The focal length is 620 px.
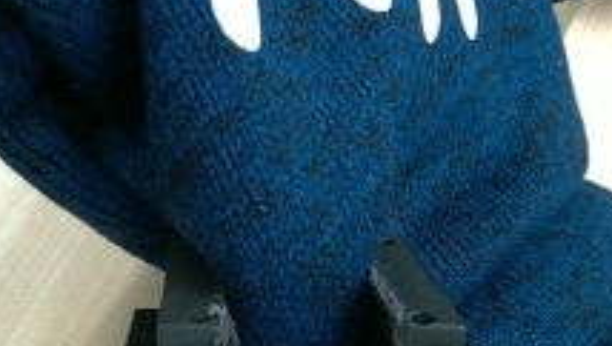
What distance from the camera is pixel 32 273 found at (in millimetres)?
174

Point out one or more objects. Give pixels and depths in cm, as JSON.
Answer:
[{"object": "sweater", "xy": [295, 181], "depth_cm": 8.4}]

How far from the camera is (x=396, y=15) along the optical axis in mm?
110

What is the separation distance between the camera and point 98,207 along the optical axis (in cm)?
9.7

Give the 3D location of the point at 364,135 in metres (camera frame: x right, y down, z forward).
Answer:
(0.008, -0.005, 0.096)

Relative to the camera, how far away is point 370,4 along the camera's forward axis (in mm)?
104

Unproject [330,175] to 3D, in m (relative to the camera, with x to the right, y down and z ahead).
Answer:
(0.003, 0.001, 0.089)

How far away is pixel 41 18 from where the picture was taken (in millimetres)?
78

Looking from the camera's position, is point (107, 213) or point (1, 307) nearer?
point (107, 213)

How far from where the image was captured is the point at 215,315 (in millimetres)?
77

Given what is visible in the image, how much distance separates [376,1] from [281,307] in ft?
0.17

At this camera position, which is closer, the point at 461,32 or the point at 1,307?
the point at 461,32

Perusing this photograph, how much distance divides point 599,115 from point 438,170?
0.18 metres

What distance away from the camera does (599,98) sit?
28.9cm

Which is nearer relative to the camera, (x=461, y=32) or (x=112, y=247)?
(x=461, y=32)

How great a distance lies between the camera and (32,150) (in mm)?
89

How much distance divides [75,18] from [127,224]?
0.115ft
